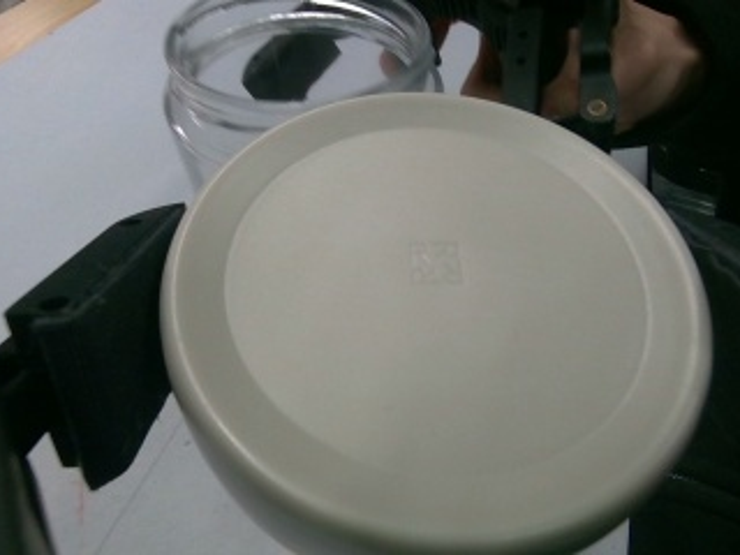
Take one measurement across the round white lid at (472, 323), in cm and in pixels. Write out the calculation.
True span ≈ 7.9 cm
Endpoints: (163, 323), (708, 323)
Apparent span = 708 − 163 = 545 px
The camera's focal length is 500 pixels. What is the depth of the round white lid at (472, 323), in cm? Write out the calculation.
Depth = focal length × true span ÷ apparent span = 500 × 7.9 ÷ 545 = 7.2 cm
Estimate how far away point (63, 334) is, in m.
0.061
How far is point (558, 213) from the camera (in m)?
0.084
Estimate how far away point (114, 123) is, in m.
0.359
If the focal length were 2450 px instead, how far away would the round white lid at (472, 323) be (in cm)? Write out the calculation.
Depth = focal length × true span ÷ apparent span = 2450 × 7.9 ÷ 545 = 35.5 cm
